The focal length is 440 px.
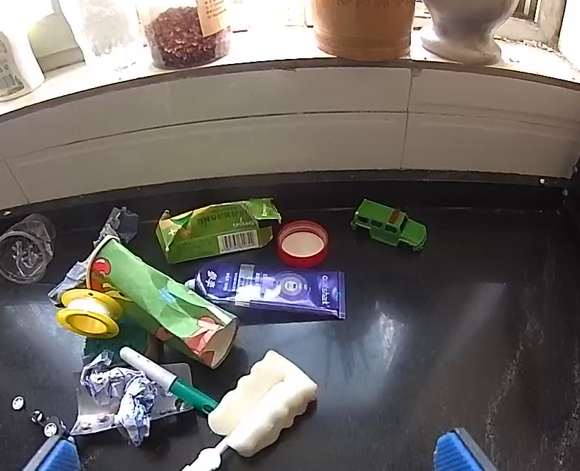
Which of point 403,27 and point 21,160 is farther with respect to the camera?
point 21,160

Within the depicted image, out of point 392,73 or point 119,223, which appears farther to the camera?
point 119,223

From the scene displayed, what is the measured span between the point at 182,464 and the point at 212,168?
29.9 cm

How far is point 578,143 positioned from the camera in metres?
0.427

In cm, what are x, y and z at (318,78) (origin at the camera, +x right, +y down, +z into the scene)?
(2.8, -14.8, 39.2)

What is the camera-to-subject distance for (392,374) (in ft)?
1.152

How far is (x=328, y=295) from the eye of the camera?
0.402m

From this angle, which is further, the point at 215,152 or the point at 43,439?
the point at 215,152

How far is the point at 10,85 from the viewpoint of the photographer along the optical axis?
389 mm

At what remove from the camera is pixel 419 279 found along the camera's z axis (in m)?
0.418

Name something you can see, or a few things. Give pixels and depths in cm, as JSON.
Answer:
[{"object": "green paper cup", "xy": [170, 299], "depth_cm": 33.5}, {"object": "red lid", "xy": [302, 242], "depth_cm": 43.9}, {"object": "purple tube", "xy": [277, 288], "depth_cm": 39.8}, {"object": "white sponge brush", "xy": [263, 402], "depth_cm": 31.0}, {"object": "green toy car", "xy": [389, 224], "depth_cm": 43.7}, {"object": "yellow tape spool", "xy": [90, 313], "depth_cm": 32.1}]

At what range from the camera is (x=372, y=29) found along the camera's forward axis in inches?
13.71

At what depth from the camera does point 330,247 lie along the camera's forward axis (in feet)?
1.475

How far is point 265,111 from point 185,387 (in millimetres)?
265

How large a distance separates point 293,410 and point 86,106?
34.7 centimetres

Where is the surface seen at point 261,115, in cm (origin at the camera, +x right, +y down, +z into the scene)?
(-2.6, -11.9, 42.0)

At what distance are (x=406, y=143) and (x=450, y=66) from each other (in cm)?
10.0

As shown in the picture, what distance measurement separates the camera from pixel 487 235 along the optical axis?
17.95 inches
